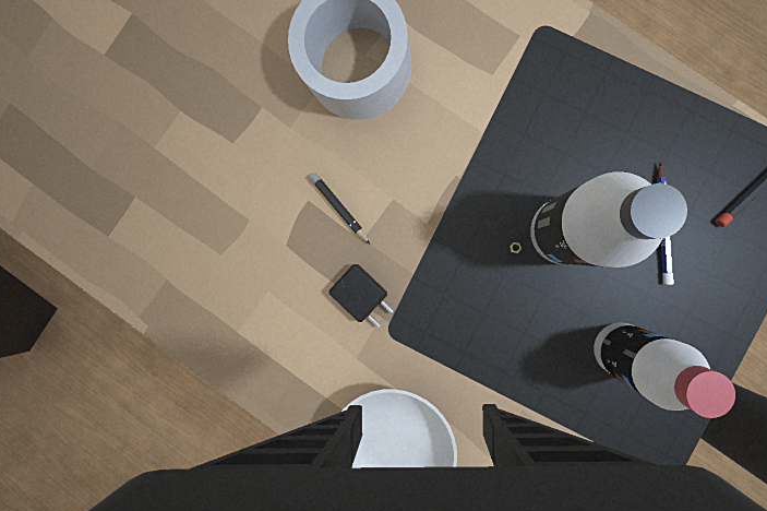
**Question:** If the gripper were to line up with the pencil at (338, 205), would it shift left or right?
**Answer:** Easy: left.

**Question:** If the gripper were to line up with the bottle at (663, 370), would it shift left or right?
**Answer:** Easy: right.

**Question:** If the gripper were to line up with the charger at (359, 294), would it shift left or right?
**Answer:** Easy: left.

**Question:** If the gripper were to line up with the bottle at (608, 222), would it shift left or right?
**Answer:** Easy: right.

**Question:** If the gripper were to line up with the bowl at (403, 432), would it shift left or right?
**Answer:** Easy: left.

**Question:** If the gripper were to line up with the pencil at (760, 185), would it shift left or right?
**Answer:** Easy: right.

